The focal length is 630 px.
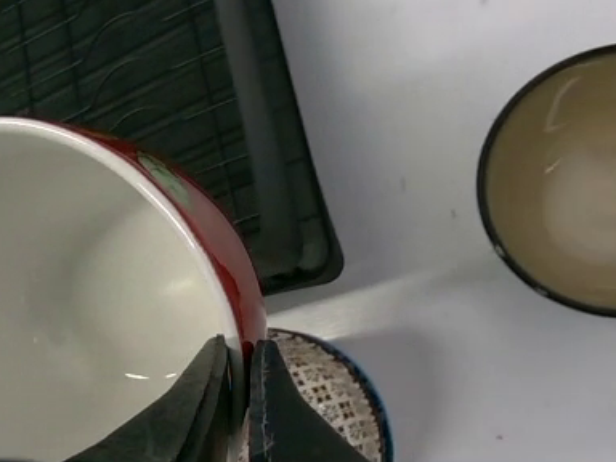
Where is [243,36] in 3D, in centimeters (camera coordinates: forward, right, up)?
(33.0, -3.4, 10.0)

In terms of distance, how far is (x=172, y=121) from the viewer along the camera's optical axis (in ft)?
1.365

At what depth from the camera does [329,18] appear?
0.427 metres

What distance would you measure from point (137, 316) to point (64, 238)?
0.034m

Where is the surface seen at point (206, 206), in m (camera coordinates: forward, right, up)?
(0.156, -0.025, 0.006)

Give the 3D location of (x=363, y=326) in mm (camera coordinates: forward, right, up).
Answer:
(373, 32, -57)

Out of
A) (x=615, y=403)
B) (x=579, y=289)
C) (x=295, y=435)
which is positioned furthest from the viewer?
(x=615, y=403)

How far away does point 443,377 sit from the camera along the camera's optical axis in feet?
1.153

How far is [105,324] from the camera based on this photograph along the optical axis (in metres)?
0.204

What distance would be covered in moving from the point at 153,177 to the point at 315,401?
18.5 centimetres

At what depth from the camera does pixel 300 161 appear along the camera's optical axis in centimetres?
35.0

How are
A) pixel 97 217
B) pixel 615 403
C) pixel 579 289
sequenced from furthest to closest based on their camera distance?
pixel 615 403 > pixel 579 289 > pixel 97 217

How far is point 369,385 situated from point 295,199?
10.5 centimetres

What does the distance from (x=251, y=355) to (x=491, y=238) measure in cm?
18.7

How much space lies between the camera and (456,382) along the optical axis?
1.145ft

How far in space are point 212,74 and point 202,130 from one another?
1.49 inches

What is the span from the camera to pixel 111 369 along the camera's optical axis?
20.5cm

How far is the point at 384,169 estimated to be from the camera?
0.391 metres

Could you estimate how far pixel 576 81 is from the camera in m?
0.305

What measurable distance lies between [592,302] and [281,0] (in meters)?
0.286

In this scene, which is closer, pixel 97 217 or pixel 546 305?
pixel 97 217

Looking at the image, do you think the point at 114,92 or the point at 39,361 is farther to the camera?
the point at 114,92

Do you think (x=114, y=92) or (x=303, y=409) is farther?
(x=114, y=92)
